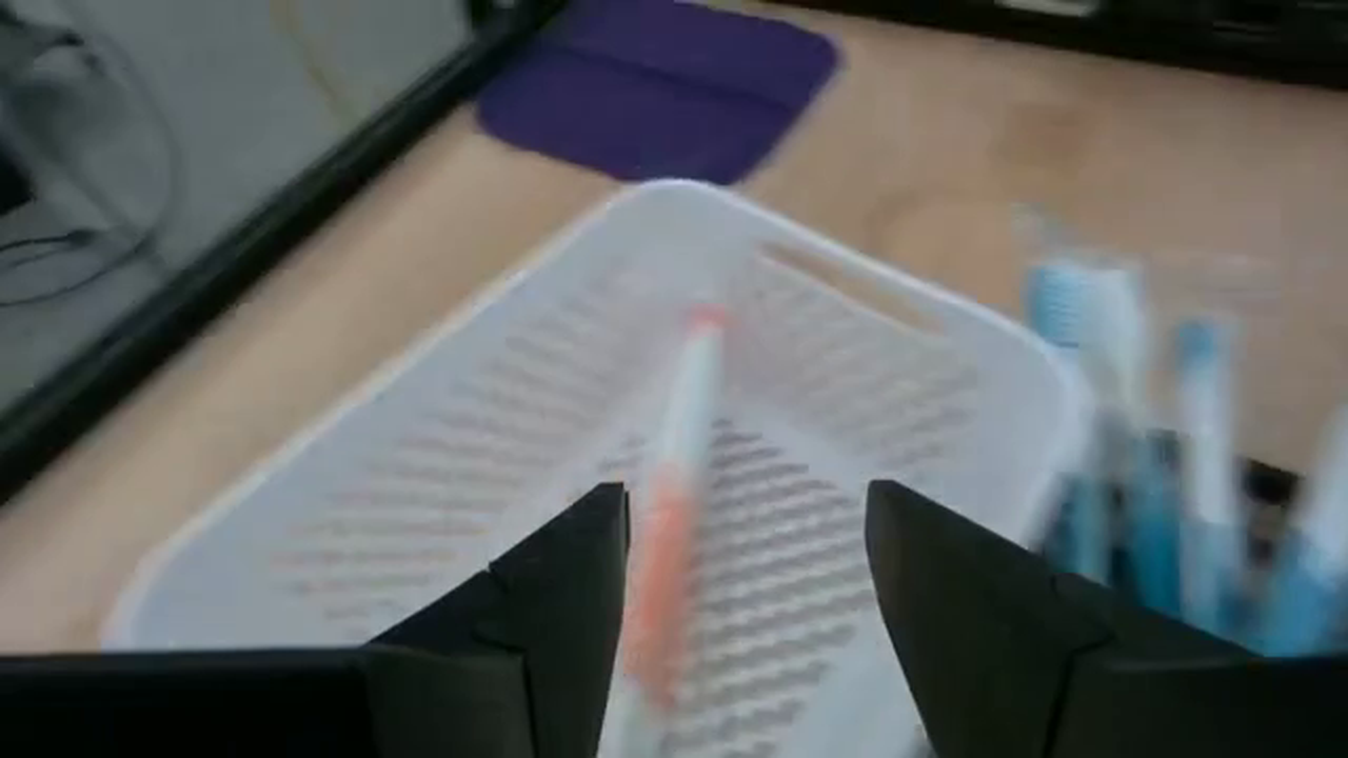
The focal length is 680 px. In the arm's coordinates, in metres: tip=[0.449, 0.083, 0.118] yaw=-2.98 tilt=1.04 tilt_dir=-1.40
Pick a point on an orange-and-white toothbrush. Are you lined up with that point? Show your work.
Orange-and-white toothbrush: at (675, 495)
Spot straight below the gripper: (724, 706)
Offset right in the picture ≈ -0.015 m
Offset up in the picture ≈ 0.066 m
Picture right, in the arm's axes = (cos(yaw), sin(yaw)) = (cos(-2.98), sin(-2.98)) = (-0.987, -0.161)
Picture up, in the arm's axes = (-sin(yaw), cos(yaw)) = (0.161, -0.987)
Move = offset right * picture right + offset up * picture up = -0.015 * (-0.987, -0.161) + 0.066 * (0.161, -0.987) = (0.025, -0.063) m
New position = tip + move = (0.449, 0.083) + (0.025, -0.063) = (0.474, 0.020) m
Distance to move = sqrt(0.025^2 + (-0.063)^2) = 0.068 m
Lined up (within 0.02 m)? 0.068 >= 0.02, so no
